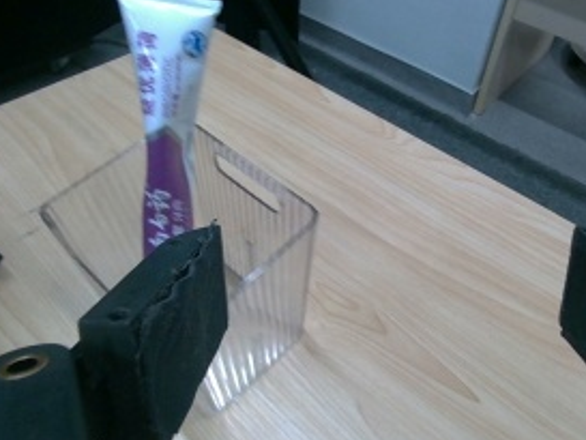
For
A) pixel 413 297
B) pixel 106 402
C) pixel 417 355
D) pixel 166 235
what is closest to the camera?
pixel 106 402

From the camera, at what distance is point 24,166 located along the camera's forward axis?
0.42 metres

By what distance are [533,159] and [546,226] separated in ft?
3.48

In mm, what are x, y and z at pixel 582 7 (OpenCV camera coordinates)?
(715, -528, 1066)

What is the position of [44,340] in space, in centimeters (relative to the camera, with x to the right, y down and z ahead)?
(-15.4, 7.5, 31.4)

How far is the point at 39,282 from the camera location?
1.124 feet

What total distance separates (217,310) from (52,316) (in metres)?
0.27

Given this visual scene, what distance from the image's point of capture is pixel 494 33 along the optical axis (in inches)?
49.08

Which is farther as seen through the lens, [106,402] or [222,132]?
[222,132]

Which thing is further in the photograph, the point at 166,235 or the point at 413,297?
the point at 413,297

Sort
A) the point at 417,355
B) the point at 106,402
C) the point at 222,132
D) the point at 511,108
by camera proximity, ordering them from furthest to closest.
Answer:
1. the point at 511,108
2. the point at 222,132
3. the point at 417,355
4. the point at 106,402

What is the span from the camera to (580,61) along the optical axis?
1.64 meters

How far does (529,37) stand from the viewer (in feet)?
4.56

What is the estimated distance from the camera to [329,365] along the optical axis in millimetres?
296

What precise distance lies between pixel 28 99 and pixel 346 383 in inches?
16.05

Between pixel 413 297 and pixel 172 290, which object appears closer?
pixel 172 290

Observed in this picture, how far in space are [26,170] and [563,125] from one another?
58.12 inches

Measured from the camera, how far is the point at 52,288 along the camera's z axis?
1.112 ft

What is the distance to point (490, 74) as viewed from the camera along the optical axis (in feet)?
4.35

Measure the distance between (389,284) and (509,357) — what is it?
0.10m

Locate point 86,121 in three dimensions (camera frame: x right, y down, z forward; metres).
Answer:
(-0.188, -0.092, 0.461)

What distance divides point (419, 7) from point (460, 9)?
133 millimetres

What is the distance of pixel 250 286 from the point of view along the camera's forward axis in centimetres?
21.1
